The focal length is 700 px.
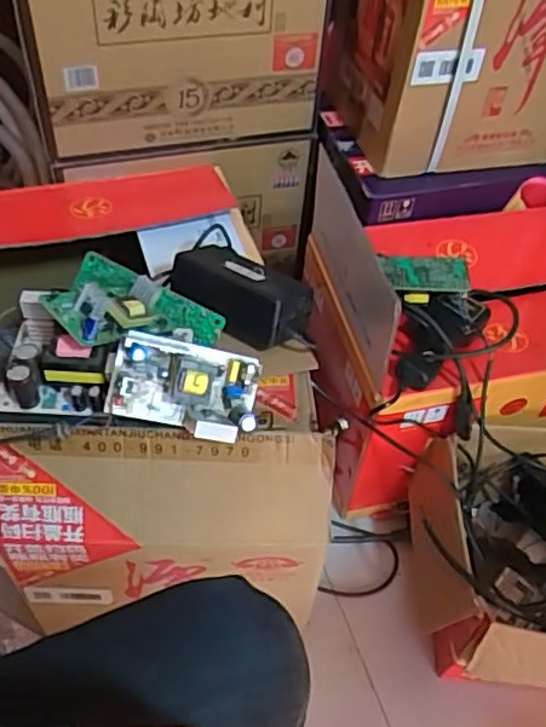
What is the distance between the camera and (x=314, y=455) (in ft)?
1.98

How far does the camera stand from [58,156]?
0.94m

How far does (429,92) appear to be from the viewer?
0.87 metres

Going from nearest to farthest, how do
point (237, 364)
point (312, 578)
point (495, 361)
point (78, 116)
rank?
point (237, 364)
point (312, 578)
point (495, 361)
point (78, 116)

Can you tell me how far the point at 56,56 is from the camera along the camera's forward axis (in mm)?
843

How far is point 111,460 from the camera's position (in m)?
0.61

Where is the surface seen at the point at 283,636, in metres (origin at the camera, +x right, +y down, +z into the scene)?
(0.006, 0.152, 0.386)

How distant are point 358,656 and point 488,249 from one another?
0.58m

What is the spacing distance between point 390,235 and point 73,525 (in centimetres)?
58.3

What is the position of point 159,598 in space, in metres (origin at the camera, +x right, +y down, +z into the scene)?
(-0.066, 0.137, 0.404)

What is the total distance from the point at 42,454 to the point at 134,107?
0.52 m

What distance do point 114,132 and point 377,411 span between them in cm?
52.2

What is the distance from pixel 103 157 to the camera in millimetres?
964

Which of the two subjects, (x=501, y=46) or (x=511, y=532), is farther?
(x=511, y=532)

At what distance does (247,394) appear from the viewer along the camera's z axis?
609 mm

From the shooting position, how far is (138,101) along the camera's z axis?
36.11 inches

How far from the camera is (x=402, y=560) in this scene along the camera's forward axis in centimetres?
93.4

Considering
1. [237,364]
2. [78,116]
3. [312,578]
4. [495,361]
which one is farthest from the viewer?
[78,116]

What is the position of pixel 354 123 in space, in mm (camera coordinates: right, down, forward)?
(113, -334, 986)

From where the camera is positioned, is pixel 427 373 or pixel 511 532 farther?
pixel 511 532

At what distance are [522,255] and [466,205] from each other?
4.87 inches

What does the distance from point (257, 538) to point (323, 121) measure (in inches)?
26.04
